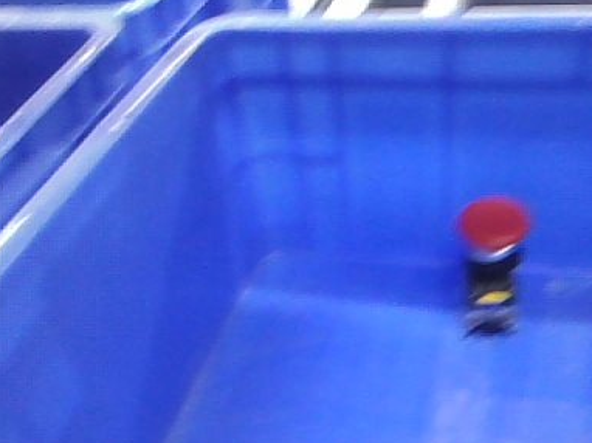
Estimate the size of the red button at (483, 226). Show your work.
Real span ≈ 3.7 cm
Opposite edges: (461, 235), (525, 211)
Apparent span = √((525 − 461)² + (235 − 211)²) = 68 px
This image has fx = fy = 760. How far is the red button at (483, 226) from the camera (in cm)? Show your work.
Depth = focal length × real span ÷ apparent span = 760 × 3.7 ÷ 68 = 41.4 cm
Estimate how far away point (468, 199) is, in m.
0.47
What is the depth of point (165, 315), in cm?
41.0
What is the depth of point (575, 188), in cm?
44.2
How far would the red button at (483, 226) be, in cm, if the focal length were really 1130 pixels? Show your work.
Depth = focal length × real span ÷ apparent span = 1130 × 3.7 ÷ 68 = 61.5 cm
